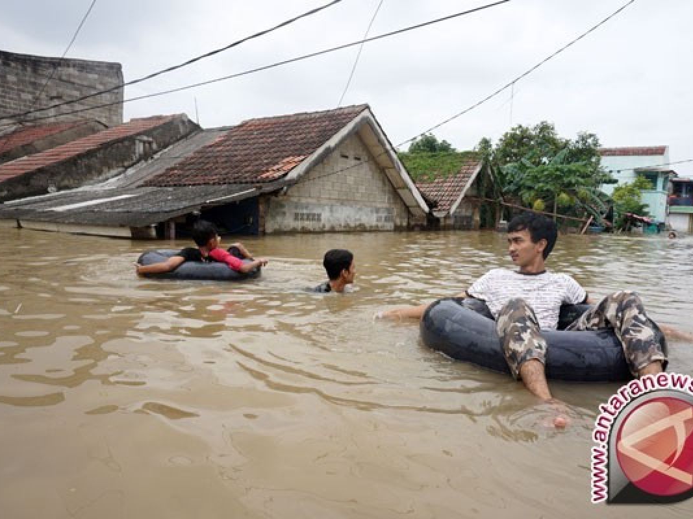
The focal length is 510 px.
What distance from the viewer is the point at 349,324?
427cm

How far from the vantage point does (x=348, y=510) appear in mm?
1680

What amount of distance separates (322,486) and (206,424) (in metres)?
0.71

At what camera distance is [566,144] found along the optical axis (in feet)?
89.2

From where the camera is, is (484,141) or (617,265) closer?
(617,265)

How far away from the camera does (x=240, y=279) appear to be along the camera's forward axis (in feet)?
20.2

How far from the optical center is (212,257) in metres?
6.21

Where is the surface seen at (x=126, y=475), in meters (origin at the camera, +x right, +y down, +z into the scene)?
(-0.80, 0.78, 1.85)

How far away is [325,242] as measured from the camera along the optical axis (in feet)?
40.3

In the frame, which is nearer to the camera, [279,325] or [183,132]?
[279,325]

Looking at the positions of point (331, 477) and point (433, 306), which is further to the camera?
point (433, 306)

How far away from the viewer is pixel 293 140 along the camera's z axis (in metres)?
15.0

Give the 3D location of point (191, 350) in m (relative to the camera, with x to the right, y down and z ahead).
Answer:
(-1.01, 0.59, 3.34)

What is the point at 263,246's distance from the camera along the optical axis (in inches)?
420

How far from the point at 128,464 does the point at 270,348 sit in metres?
1.59

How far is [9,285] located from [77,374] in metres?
3.14

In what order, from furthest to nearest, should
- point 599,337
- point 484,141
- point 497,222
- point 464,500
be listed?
1. point 484,141
2. point 497,222
3. point 599,337
4. point 464,500

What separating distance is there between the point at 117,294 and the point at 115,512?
12.2 feet

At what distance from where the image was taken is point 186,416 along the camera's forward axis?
2.35 metres

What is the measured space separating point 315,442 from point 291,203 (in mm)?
12562

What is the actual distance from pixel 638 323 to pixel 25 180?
1707 centimetres

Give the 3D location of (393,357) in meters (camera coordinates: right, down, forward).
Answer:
(0.32, 0.65, 3.39)

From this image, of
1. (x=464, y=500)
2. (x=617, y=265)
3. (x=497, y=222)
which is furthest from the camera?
(x=497, y=222)
